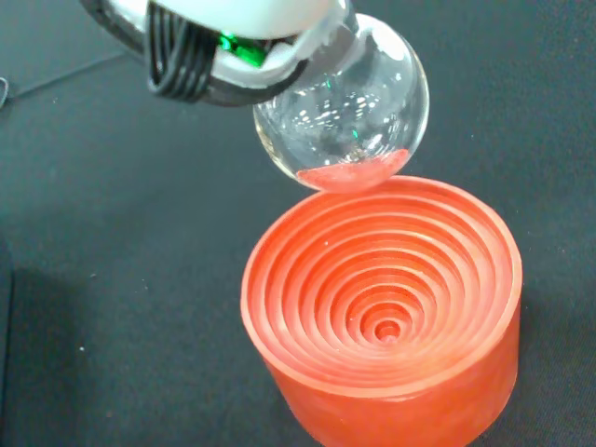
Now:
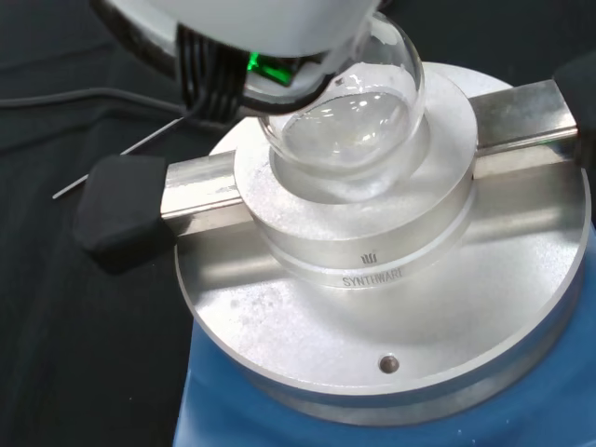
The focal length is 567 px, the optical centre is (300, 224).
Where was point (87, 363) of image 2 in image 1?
out of view
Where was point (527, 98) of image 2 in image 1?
out of view
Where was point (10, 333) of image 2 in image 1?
out of view
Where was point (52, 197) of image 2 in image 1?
out of view
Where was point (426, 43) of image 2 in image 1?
out of view
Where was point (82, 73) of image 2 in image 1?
out of view
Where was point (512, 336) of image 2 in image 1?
out of view
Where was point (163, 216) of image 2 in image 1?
out of view
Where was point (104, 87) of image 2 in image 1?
out of view
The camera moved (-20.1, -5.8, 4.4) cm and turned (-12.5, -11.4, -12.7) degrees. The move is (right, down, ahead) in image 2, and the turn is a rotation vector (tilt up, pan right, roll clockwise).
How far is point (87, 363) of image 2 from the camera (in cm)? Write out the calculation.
In image 1: out of view, so can't triangulate
Depth: about 30.3 cm
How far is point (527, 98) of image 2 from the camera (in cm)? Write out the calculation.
In image 1: out of view, so can't triangulate
Depth: about 17.7 cm
